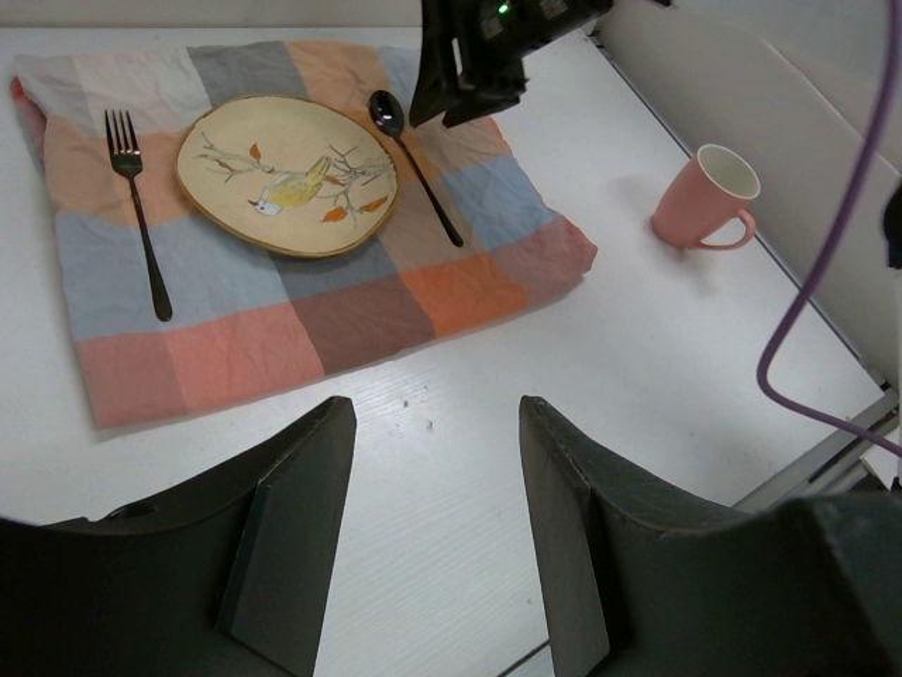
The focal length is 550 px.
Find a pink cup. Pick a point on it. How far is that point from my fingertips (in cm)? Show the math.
Where the fingertips would meet: at (433, 406), depth ≈ 14.9 cm
Pink cup: at (712, 191), depth ≈ 59.1 cm
Ahead = object depth − fingertip depth = 59.1 − 14.9 = 44.2 cm
Right of the fingertips ≈ 28.3 cm
Down from the fingertips ≈ -18.4 cm
Straight-line distance = √(ahead² + right² + down²) = √(44.2² + 28.3² + (-18.4)²) = 55.6 cm
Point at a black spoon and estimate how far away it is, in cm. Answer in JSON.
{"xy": [386, 113], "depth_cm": 59.6}
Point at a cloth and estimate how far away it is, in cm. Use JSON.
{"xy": [264, 323], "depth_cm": 44.5}
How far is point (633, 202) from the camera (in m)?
0.695
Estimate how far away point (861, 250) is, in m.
0.695
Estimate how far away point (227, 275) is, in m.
0.455
